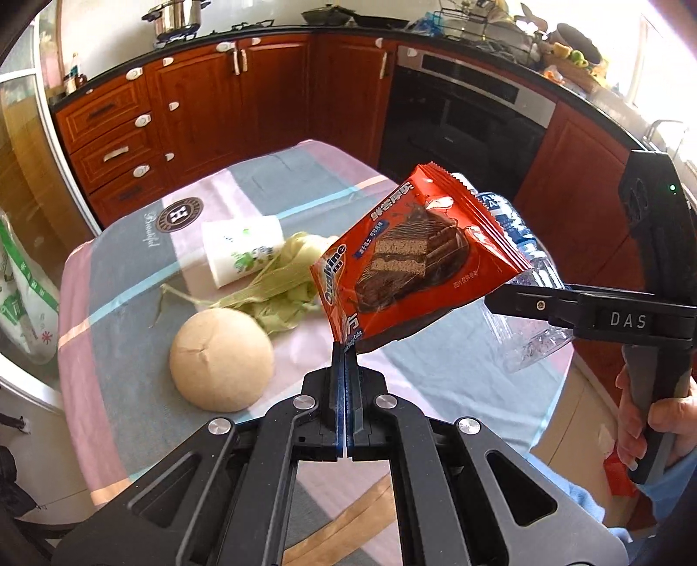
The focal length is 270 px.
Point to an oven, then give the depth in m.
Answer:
(461, 118), 0.696 m

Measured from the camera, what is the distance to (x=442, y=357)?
250mm

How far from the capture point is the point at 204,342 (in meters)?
0.19

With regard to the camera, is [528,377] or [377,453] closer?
[377,453]

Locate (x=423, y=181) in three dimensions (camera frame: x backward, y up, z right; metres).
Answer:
(-0.112, 0.046, 0.038)

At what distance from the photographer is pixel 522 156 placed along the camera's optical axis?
0.60 metres

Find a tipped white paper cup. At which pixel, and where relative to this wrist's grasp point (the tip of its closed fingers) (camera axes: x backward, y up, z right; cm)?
(242, 247), offset (-12.4, 7.0, -9.8)

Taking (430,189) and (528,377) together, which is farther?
(528,377)

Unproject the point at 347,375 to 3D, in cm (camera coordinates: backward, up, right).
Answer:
(-9.4, -3.4, 0.3)

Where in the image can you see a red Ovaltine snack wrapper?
(413,257)

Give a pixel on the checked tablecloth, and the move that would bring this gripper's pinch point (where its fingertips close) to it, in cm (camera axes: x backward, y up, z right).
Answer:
(130,278), offset (-14.8, 4.0, -28.1)

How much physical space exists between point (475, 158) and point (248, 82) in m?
1.03

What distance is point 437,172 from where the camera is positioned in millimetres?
114

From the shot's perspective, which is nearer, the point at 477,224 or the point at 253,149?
the point at 477,224

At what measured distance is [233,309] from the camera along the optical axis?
9.20 inches

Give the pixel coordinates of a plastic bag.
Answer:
[22,296]

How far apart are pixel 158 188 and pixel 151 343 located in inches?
44.43

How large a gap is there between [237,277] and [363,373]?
21.4 centimetres

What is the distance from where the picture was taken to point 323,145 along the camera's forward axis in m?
0.51

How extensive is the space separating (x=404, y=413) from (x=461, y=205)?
8.1 centimetres

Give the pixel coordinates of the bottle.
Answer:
(529,339)

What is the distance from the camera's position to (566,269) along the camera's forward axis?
2.091ft

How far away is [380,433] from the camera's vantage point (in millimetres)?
69
